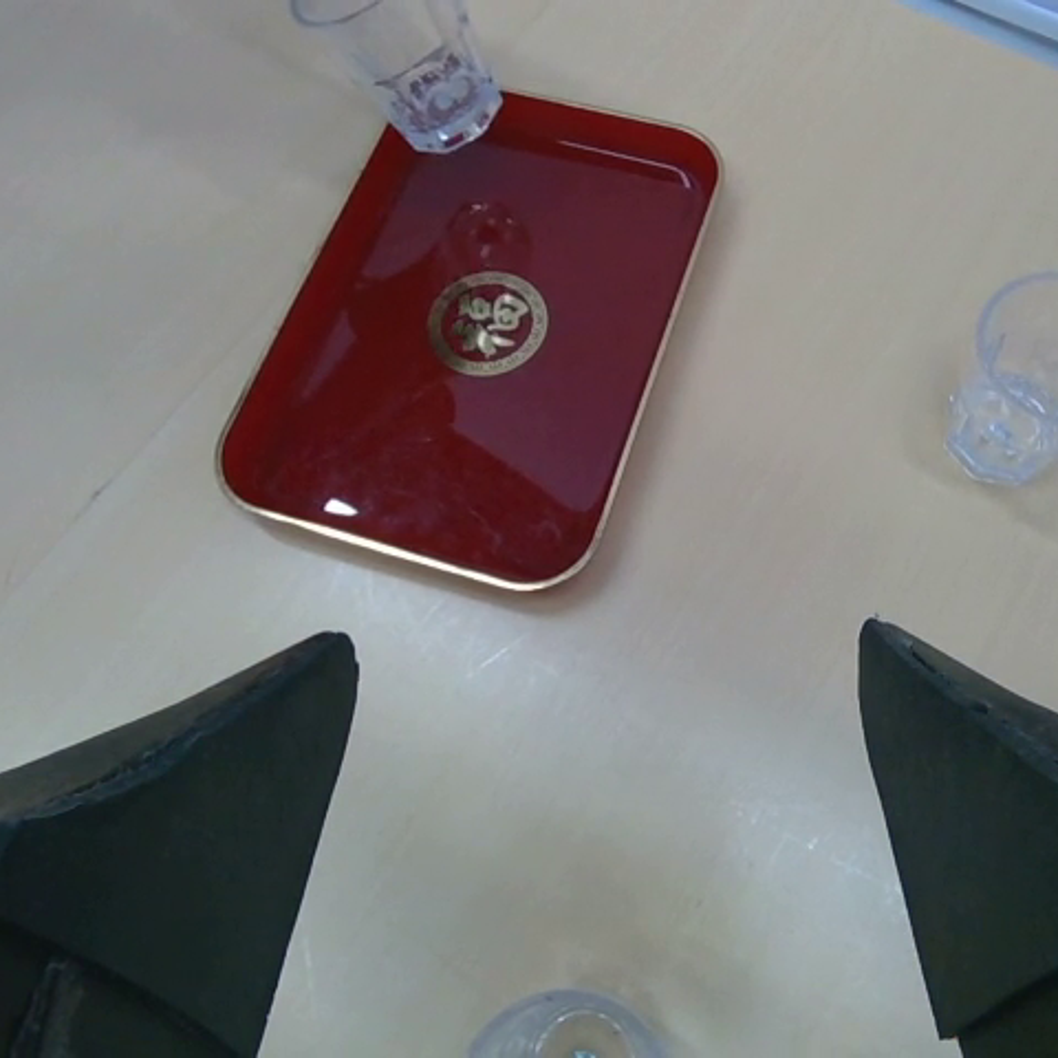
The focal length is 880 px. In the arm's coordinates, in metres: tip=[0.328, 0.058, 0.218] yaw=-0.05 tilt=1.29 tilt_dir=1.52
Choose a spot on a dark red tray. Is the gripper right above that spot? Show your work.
Dark red tray: at (437, 413)
Spot straight below the gripper: (629, 794)
Error right in the picture ≈ -0.081 m
Error up in the picture ≈ 0.160 m
Picture right, in the arm's axes = (cos(yaw), sin(yaw)) = (cos(-0.05), sin(-0.05)) = (0.999, -0.050)
Picture up, in the arm's axes = (-sin(yaw), cos(yaw)) = (0.050, 0.999)
Move = error right × picture right + error up × picture up = -0.081 × (0.999, -0.050) + 0.160 × (0.050, 0.999) = (-0.073, 0.164) m
Goal = tip + move = (0.328, 0.058) + (-0.073, 0.164) = (0.255, 0.222) m
Distance to move = √((-0.073)² + 0.164²) = 0.180 m
Lined up (within 0.02 m)? 0.180 ≥ 0.02, so no
